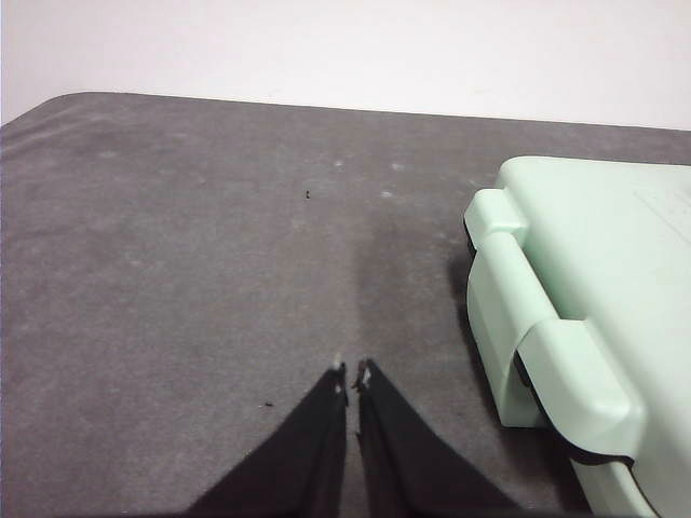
Along the viewing direction, how far away is the spot at pixel column 70, row 42 in mm? Number only.
622
Depth to the spot at pixel column 492, row 424, please. (in mm) Number only.
251
depth of the spot at pixel column 599, row 180 relative to the cooker at column 583, row 313, how much more
(in mm) Number only.
99
Is the spot at pixel column 327, row 453 in front of the spot at pixel column 256, row 386, as seen from the camera? Write 1 for yes and 0 for no.
1
